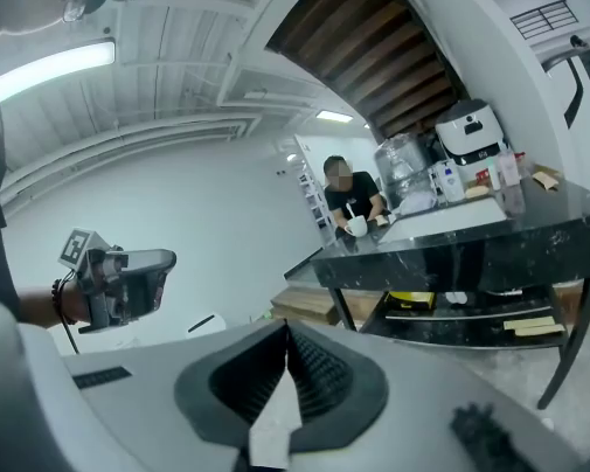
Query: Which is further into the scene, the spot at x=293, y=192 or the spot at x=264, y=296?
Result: spot at x=293, y=192
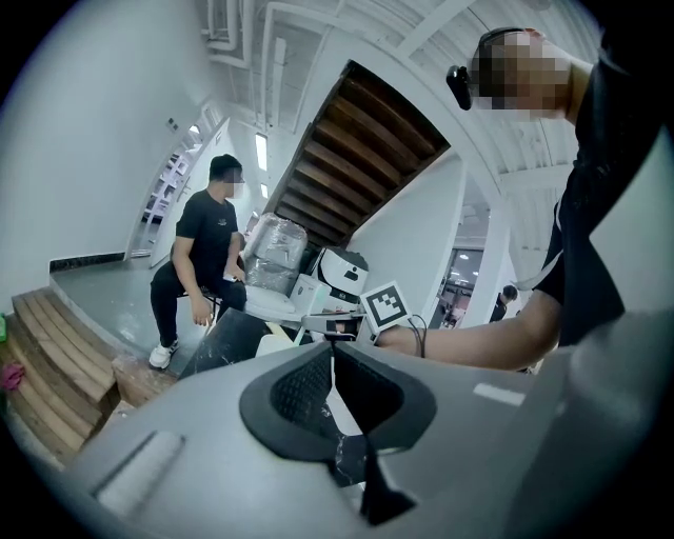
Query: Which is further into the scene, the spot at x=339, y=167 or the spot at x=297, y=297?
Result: spot at x=339, y=167
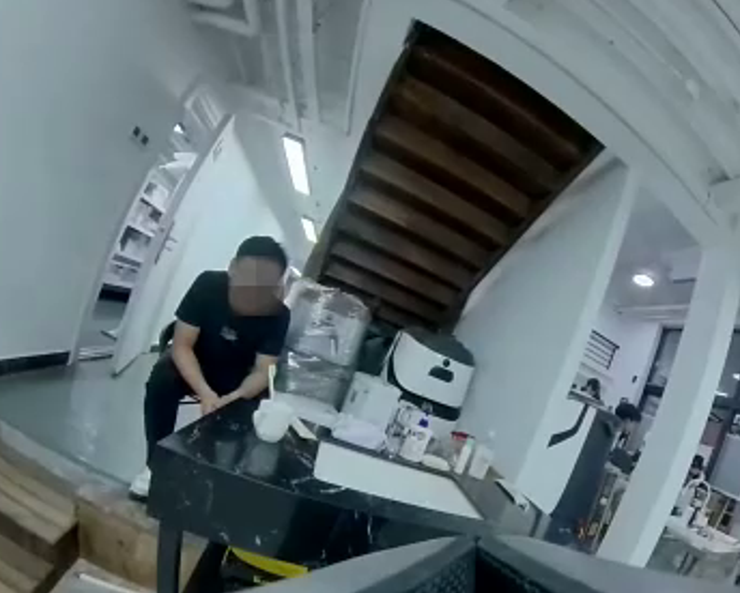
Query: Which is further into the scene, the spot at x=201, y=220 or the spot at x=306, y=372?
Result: spot at x=201, y=220
